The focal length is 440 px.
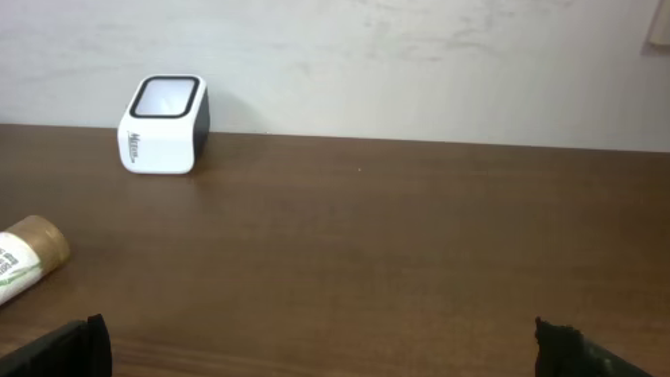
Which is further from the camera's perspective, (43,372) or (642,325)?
(642,325)

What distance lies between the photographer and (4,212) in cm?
44.1

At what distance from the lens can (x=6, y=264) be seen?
0.309 metres

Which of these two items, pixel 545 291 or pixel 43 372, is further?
pixel 545 291

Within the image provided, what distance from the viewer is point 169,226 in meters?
0.428

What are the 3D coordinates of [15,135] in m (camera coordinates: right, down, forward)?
(-0.474, -0.079, 0.619)

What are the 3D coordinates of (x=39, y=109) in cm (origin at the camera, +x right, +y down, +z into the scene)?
(-45.3, -12.1, 64.3)

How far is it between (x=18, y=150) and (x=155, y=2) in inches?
10.92

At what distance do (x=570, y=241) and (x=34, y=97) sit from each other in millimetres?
735

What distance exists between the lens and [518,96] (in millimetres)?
591

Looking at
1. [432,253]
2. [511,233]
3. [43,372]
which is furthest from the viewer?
[511,233]

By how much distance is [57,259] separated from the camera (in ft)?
1.142

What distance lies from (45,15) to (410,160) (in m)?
0.536

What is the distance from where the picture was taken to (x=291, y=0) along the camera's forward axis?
0.551 m

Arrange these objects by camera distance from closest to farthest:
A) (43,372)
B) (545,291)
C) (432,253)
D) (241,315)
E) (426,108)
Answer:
(43,372) → (241,315) → (545,291) → (432,253) → (426,108)

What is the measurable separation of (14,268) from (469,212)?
413 mm

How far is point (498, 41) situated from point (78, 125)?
613 mm

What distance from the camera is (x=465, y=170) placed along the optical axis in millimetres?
552

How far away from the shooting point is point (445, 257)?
15.68 inches

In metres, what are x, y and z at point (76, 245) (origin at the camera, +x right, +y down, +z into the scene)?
(-0.243, 0.054, 0.396)

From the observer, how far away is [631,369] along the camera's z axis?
0.244ft

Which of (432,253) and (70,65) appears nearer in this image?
(432,253)
